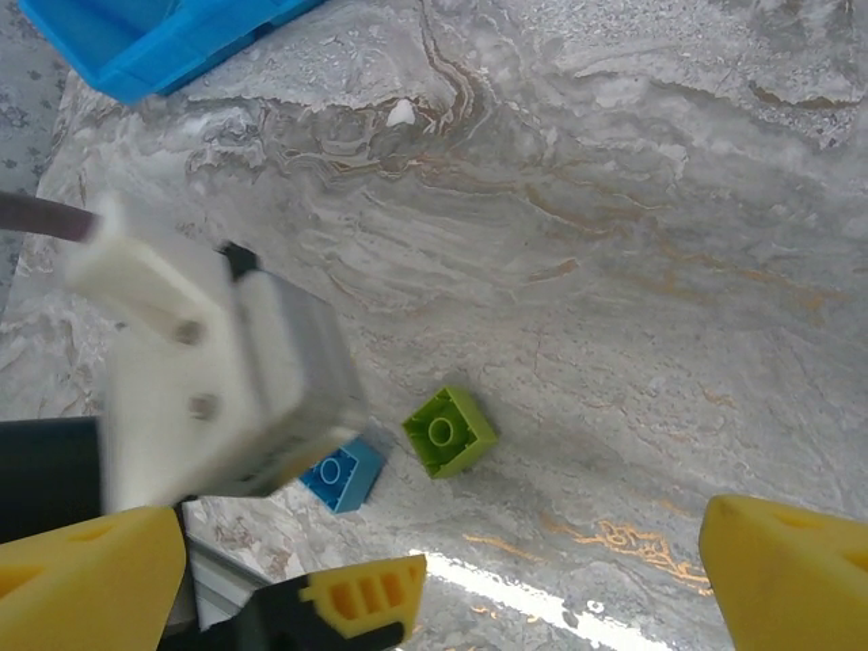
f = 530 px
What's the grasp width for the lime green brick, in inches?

around 1.4 inches

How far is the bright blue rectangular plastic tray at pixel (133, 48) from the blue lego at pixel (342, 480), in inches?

around 15.1 inches

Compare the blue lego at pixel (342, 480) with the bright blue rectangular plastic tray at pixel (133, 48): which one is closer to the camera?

the blue lego

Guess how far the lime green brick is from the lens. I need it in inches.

around 10.0 inches

